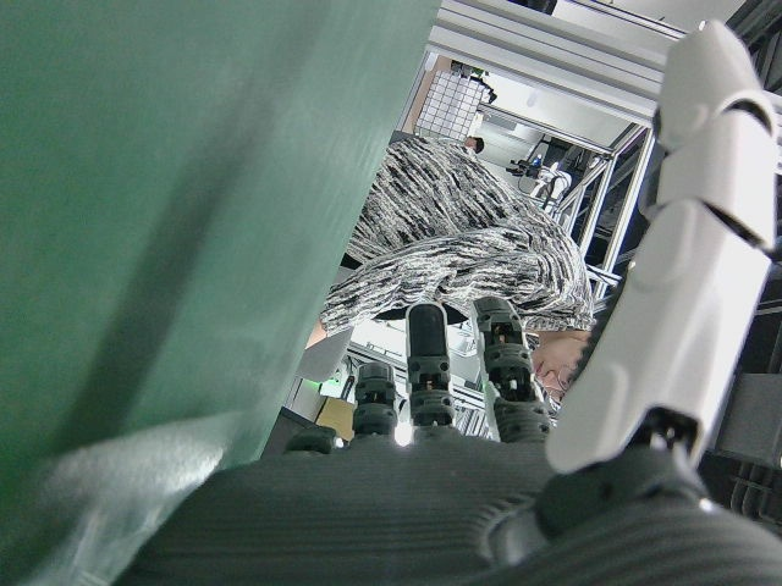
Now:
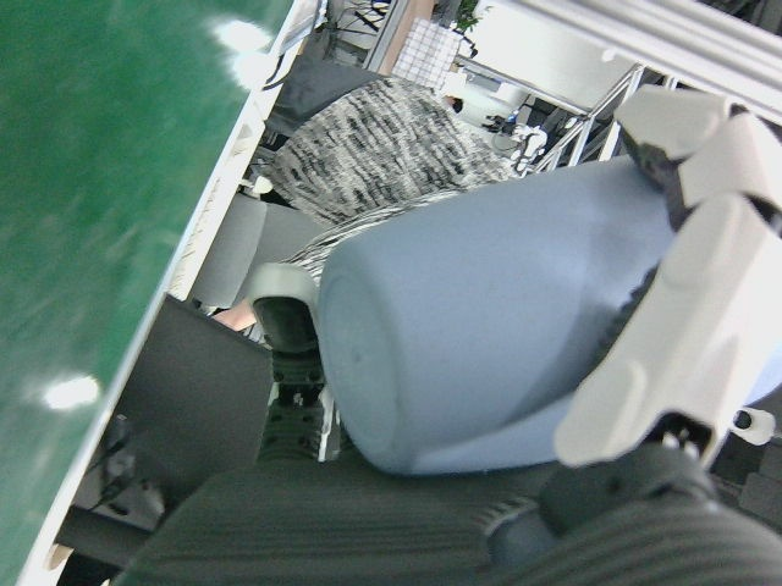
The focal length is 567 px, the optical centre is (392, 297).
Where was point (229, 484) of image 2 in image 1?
on the gripper
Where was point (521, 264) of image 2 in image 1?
hidden
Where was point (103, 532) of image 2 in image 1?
out of view
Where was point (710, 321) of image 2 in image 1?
moved
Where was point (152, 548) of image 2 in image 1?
on the gripper
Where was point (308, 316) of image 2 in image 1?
hidden
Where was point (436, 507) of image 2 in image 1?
on the gripper
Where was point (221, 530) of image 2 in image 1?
on the gripper
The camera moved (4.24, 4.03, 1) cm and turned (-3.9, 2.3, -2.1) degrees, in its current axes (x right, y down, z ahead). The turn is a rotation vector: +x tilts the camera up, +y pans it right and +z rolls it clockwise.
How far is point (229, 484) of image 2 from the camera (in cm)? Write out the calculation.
In image 1: it moves with the camera, so can't triangulate
Depth by eye ≈ 10.6 cm
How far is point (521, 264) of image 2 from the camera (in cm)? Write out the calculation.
In image 1: hidden, so can't triangulate
Depth by eye ≈ 10.8 cm
